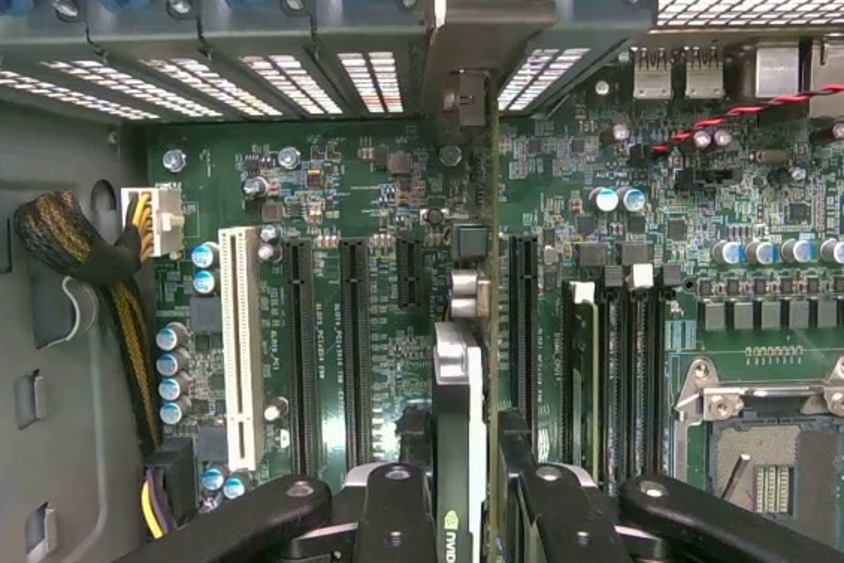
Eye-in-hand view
How wide must the gripper open to fit around the white connector seen at [242, 324] (millimetres)?
13 mm.
What is the true length of the white connector seen at [242, 324], not its size in pixels (millimetres)?
85 mm.
Range to the square metal processor socket seen at [765, 445] (millimetres)?
220 mm.
